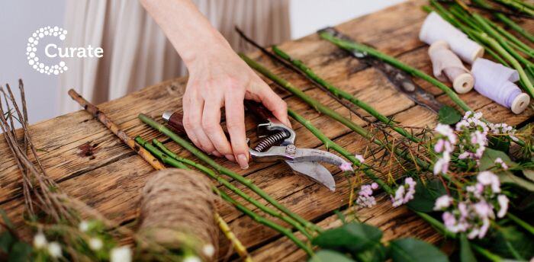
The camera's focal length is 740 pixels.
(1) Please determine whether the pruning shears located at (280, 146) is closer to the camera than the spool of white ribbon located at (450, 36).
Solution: Yes
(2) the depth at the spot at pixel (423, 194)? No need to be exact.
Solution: 70 cm
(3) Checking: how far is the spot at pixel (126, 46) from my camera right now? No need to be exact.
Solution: 96 cm
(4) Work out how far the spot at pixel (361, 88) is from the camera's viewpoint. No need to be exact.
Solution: 87 cm
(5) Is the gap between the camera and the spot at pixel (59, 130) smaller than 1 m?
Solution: Yes
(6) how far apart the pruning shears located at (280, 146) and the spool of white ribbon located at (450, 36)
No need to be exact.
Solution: 28 cm
